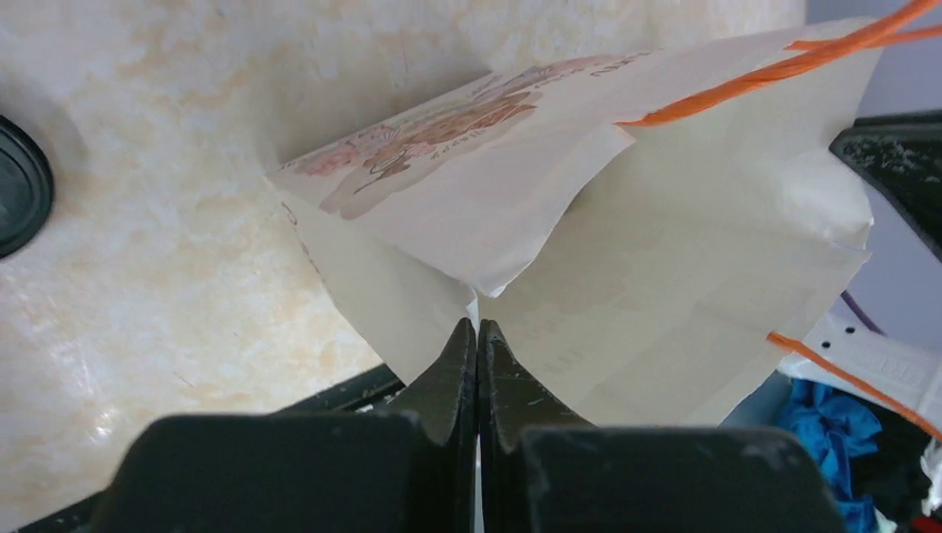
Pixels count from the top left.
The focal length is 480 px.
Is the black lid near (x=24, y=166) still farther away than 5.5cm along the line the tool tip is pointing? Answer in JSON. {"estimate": true}
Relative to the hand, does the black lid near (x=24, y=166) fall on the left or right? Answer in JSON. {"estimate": "left"}
